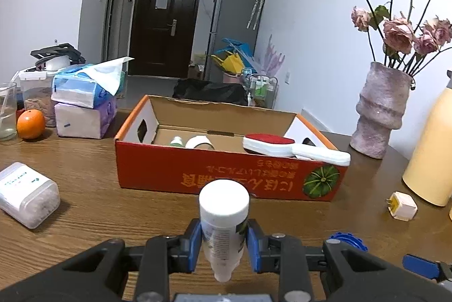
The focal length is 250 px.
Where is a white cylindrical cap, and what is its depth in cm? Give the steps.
Location: (225, 200)
Edge pixels: (199, 203), (249, 203)
Size in the image = 249 - 199 = 50 px
True size: about 2.3 cm
Distance = focal length * true size / size in the image = 250 * 2.3 / 50 = 11.5 cm
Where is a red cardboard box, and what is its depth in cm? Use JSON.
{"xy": [148, 165], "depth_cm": 30.9}
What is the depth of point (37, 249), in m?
0.202
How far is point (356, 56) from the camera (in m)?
1.024
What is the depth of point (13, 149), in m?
0.350
